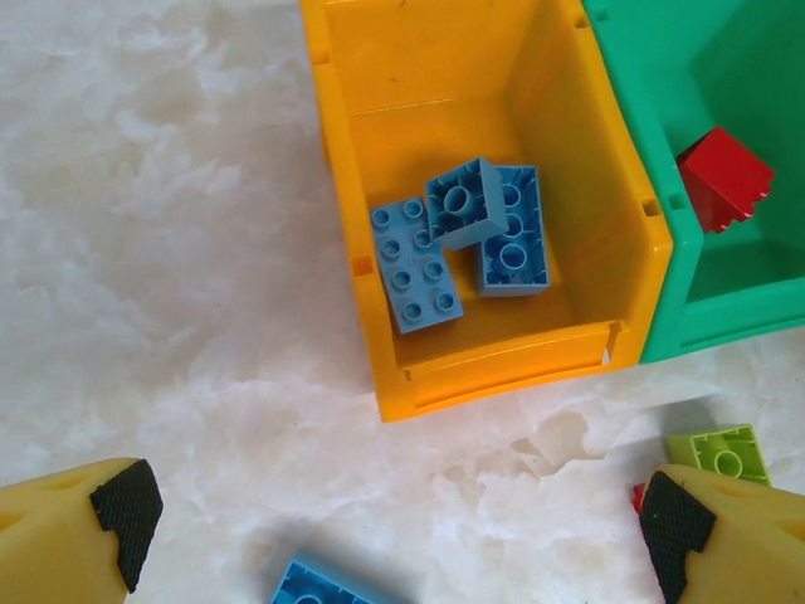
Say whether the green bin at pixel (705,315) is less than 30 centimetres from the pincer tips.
yes

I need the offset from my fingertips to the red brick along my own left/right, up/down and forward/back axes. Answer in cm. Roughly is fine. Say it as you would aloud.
sixteen centimetres to the right, two centimetres up and eighteen centimetres forward

